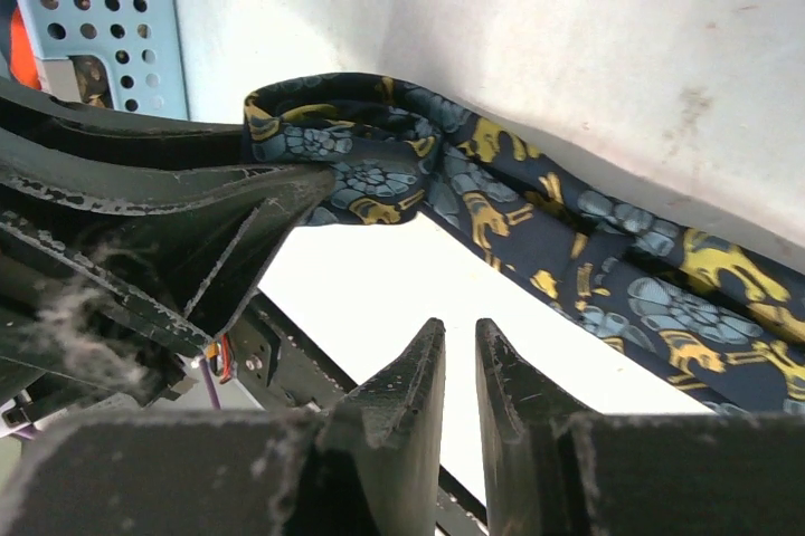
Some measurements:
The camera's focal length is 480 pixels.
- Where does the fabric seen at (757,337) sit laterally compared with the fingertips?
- right 0.104 m
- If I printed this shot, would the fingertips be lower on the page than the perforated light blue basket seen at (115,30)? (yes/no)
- yes
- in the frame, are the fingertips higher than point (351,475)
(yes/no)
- yes
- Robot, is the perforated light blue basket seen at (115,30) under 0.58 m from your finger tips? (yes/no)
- yes
